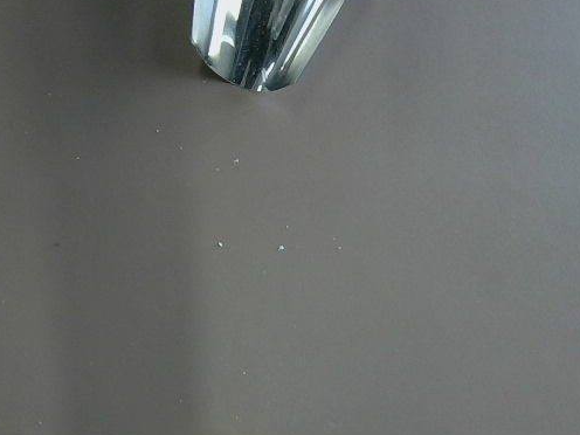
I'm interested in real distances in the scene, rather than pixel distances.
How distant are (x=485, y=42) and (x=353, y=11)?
3.39 inches

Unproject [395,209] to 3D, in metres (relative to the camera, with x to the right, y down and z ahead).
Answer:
(0.068, -0.005, 0.350)

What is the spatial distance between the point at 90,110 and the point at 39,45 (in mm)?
52

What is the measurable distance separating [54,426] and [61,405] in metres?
0.015

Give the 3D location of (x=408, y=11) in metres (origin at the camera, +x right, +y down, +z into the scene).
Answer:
(0.075, -0.130, 0.336)

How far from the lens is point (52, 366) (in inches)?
14.18

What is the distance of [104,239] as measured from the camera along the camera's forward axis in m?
0.351

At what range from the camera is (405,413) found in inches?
14.42

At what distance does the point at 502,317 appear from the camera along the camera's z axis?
0.359m

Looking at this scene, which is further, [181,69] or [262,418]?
[262,418]

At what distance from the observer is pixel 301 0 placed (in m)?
0.315

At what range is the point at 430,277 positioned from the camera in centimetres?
35.6

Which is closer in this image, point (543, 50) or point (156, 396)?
point (543, 50)

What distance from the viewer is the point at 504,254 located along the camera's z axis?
0.354m

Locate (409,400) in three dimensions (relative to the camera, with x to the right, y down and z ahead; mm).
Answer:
(80, 122, 365)

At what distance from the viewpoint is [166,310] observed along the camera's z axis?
1.171 feet

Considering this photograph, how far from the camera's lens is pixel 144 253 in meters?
0.352

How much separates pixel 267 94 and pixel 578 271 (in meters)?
0.233

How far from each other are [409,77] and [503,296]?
0.155 meters

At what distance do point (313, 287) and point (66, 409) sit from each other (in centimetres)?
18.4

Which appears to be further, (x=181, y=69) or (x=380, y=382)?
(x=380, y=382)
